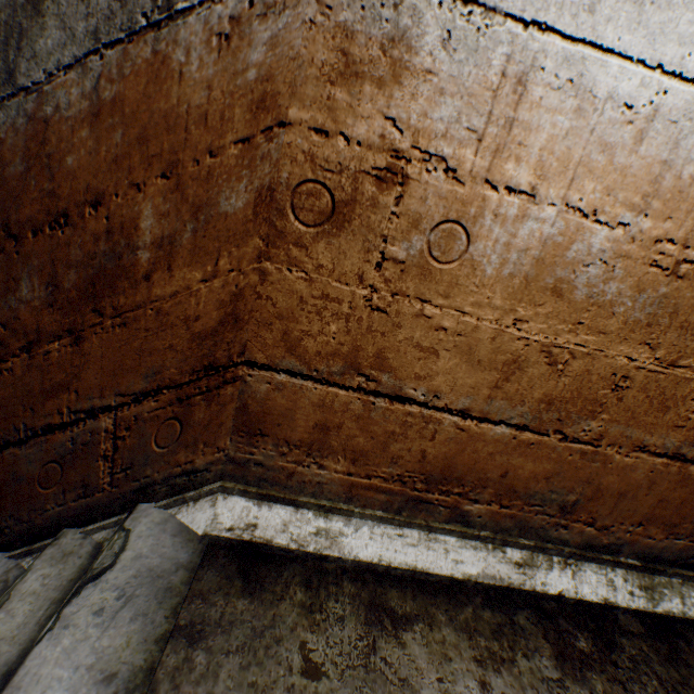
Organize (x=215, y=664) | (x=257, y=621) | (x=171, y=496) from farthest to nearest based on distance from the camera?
(x=171, y=496)
(x=257, y=621)
(x=215, y=664)

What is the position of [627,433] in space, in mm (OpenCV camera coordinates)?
(935, 287, 1157)

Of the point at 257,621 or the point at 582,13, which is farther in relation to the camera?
the point at 257,621

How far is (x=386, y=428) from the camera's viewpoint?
113cm

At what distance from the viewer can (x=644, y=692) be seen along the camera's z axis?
106 centimetres

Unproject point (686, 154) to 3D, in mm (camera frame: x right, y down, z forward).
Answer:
(863, -489, 881)

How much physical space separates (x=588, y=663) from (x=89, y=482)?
1731 millimetres

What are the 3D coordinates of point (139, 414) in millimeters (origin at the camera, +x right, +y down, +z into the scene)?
(-655, 214, 1095)

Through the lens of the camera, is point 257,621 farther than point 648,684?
No

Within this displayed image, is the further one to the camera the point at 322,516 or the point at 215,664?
the point at 322,516

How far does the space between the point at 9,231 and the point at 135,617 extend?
41.4 inches

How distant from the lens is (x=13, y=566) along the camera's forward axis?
1233mm

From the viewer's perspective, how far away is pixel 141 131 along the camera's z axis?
2.75 ft

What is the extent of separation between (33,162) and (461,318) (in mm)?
1179

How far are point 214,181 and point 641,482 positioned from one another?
1.68 metres

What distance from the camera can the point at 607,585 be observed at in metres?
1.31

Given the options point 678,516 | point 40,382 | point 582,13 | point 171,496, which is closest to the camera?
point 582,13

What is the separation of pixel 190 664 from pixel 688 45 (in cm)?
188

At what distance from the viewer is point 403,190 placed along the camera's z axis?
0.90m

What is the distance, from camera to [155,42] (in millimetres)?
782

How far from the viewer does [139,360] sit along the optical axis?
103cm

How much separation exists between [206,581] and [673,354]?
1575mm

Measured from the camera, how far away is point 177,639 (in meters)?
0.89
